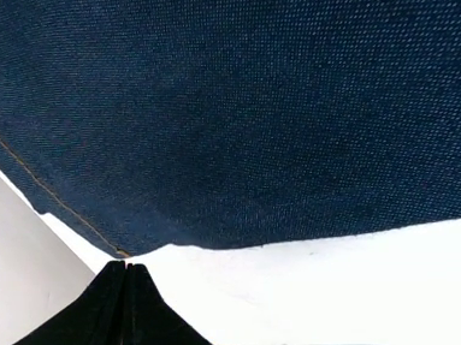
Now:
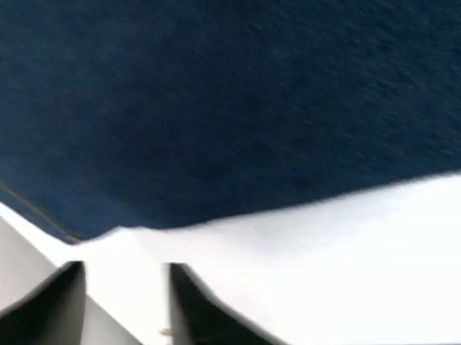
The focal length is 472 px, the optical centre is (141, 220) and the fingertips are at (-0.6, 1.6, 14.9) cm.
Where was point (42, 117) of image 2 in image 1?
[105, 137]
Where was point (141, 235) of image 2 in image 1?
[189, 253]
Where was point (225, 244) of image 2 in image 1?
[273, 264]
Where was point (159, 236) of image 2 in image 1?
[207, 254]
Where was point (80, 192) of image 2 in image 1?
[135, 210]
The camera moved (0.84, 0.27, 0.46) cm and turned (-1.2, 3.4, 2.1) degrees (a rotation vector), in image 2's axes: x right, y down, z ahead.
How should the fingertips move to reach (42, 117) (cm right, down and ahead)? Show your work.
In image 1: (105, 137)
Lens distortion: small
Without the rotation = (105, 137) rotated by (1.2, -3.4, -2.1) degrees = (73, 128)
Shift in x = 73 - 42 = 31 px
Pixels from centre = 73 - 141 = -68 px
Depth = (focal length * move right - pixels from centre * move ahead) / shift = (472 * 0.84 - (-68) * 0.46) / 31 = (396.48 - (-31.28)) / 31 = 427.76 / 31 = 13.8 cm
Right of the camera = (x - centre x) * depth / focal length = (42 - 141) * 13.8 / 472 = -2.9 cm
Down from the camera = (y - centre y) * depth / focal length = (117 - 220) * 13.8 / 472 = -3.0 cm
Offset = (right, down, depth) - fingertips = (-2.9, -3.0, 13.8) - (-0.6, 1.6, 14.9) = (-2.3, -4.6, -1.1) cm
Is that point where the fingertips would close? no
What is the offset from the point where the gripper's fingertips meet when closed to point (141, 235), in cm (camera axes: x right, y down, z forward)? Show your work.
In image 1: (189, 253)
Lens distortion: small
Without the rotation = (189, 253) rotated by (1.2, -3.4, -2.1) degrees = (162, 242)
Shift in x = 162 - 141 = 21 px
Pixels from centre = 162 - 141 = 21 px
Depth = (focal length * move right - pixels from centre * move ahead) / shift = (472 * 0.84 - 21 * 0.46) / 21 = (396.48 - 9.66) / 21 = 386.82 / 21 = 18.4 cm
Right of the camera = (x - centre x) * depth / focal length = (141 - 141) * 18.4 / 472 = 0.0 cm
Down from the camera = (y - centre y) * depth / focal length = (235 - 220) * 18.4 / 472 = 0.6 cm
Offset = (right, down, depth) - fingertips = (0.0, 0.6, 18.4) - (-0.6, 1.6, 14.9) = (0.6, -1.0, 3.5) cm
Is that point where the fingertips would close? no
